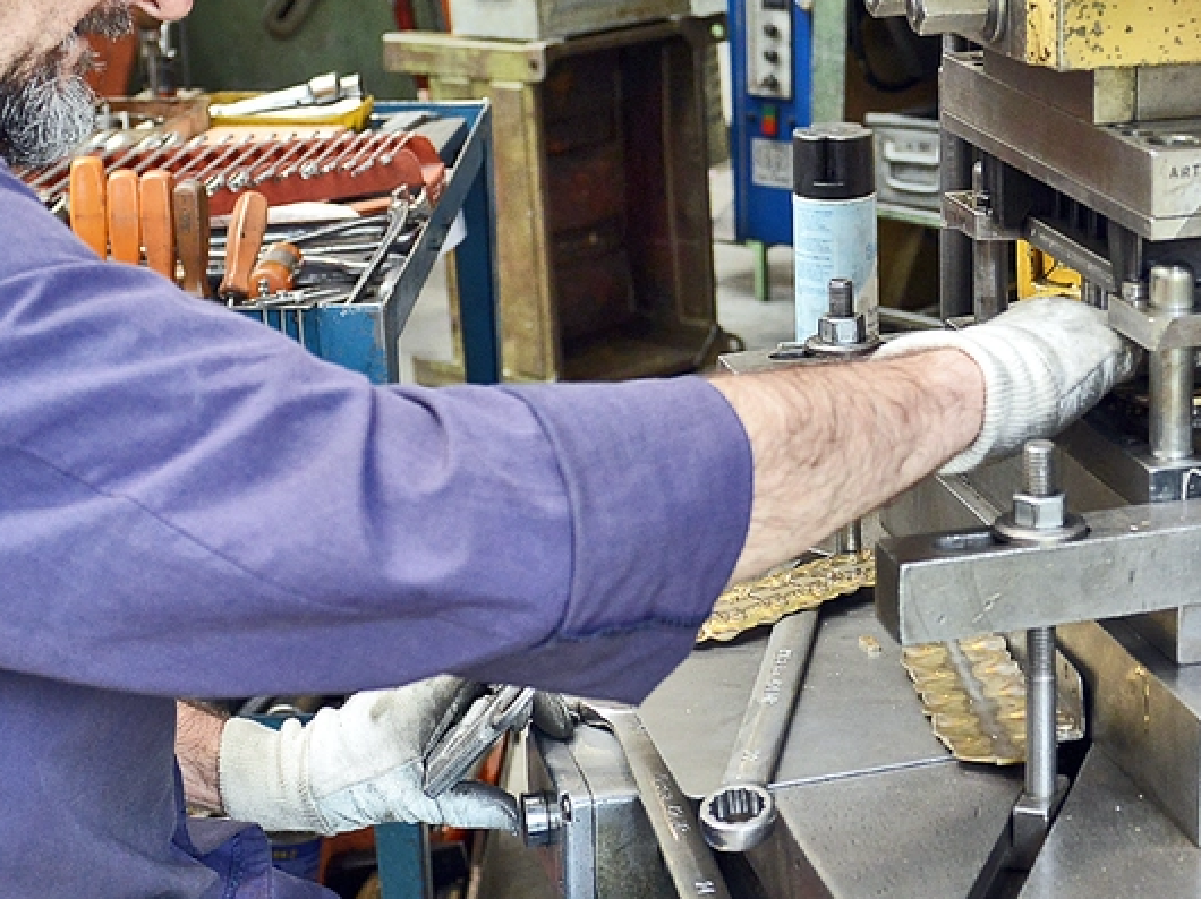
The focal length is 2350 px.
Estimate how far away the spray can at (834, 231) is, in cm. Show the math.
Endpoints: (813, 124), (813, 338)
Real span ≈ 13.0 cm
Span in pixels = 338 − 124 = 214 px
Depth = focal length × real span ÷ span in pixels = 2350 × 13.0 ÷ 214 = 142.8 cm
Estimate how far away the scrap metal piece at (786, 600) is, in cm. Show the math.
Endpoints: (701, 628), (874, 560)
Real span ≈ 11.0 cm
Span in pixels = √((874 − 701)² + (628 − 560)²) = 186 px
Depth = focal length × real span ÷ span in pixels = 2350 × 11.0 ÷ 186 = 139.0 cm
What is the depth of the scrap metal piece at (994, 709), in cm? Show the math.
Endpoints: (914, 689), (1082, 689)
Real span ≈ 8.7 cm
Span in pixels = 1082 − 914 = 168 px
Depth = focal length × real span ÷ span in pixels = 2350 × 8.7 ÷ 168 = 121.7 cm
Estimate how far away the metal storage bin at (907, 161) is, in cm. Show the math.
Endpoints: (909, 115), (909, 221)
Real span ≈ 15.2 cm
Span in pixels = 221 − 115 = 106 px
Depth = focal length × real span ÷ span in pixels = 2350 × 15.2 ÷ 106 = 337.0 cm
